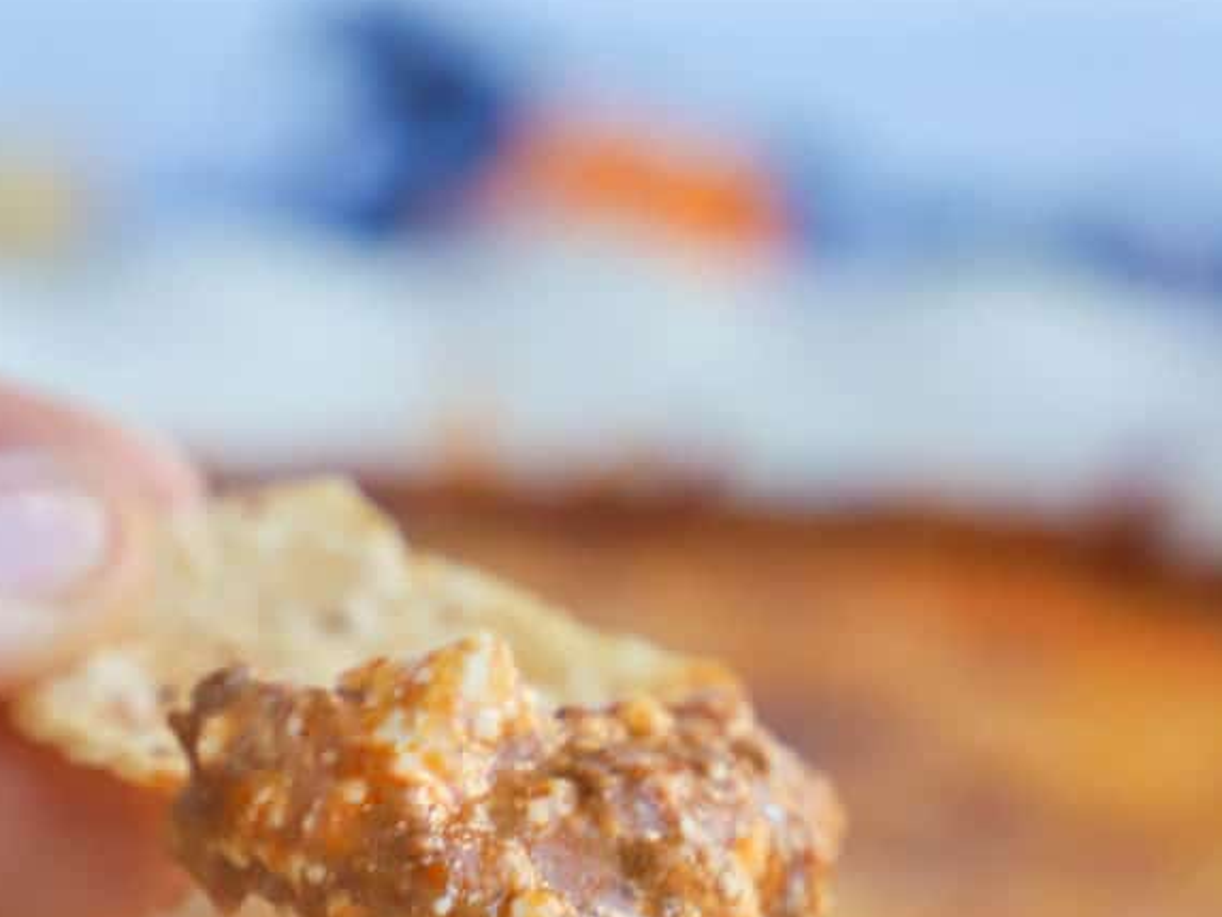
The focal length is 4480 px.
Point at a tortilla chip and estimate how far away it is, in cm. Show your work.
Pixel: (310, 625)
Opposite edges: (20, 698), (715, 662)
Apparent size = √((715 - 20)² + (698 - 662)²) = 696 px
Actual size ≈ 4.6 cm
Distance = focal length · actual size / apparent size = 4480 · 4.6 / 696 = 29.6 cm
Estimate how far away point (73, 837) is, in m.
0.339
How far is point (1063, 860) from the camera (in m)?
0.404
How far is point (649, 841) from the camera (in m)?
0.257
